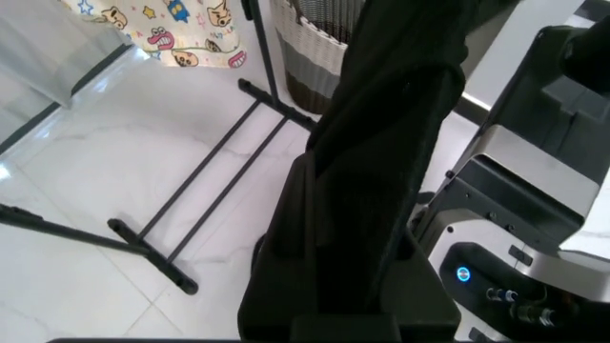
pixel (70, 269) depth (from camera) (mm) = 1000
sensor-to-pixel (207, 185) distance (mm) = 1107
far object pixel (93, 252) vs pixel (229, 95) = pixel (229, 95)
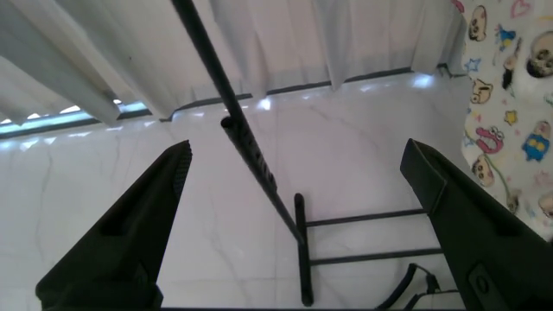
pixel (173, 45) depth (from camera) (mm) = 1197
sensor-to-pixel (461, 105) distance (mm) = 1169
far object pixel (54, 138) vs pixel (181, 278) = pixel (54, 138)
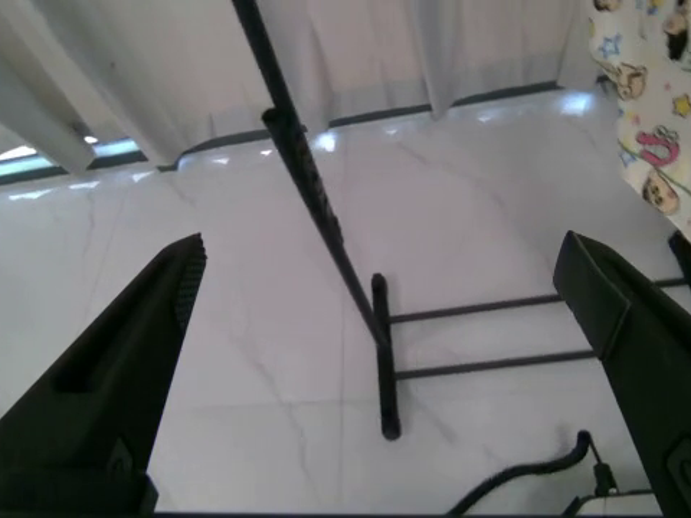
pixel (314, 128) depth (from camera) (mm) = 1461
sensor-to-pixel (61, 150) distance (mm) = 1462
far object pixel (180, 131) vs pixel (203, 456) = pixel (180, 131)
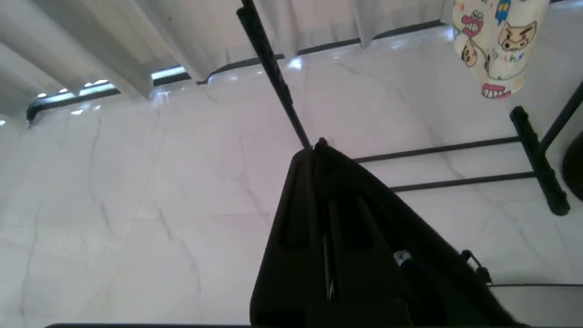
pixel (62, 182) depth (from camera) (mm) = 1564
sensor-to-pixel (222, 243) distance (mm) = 1125
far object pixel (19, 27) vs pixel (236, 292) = pixel (19, 27)
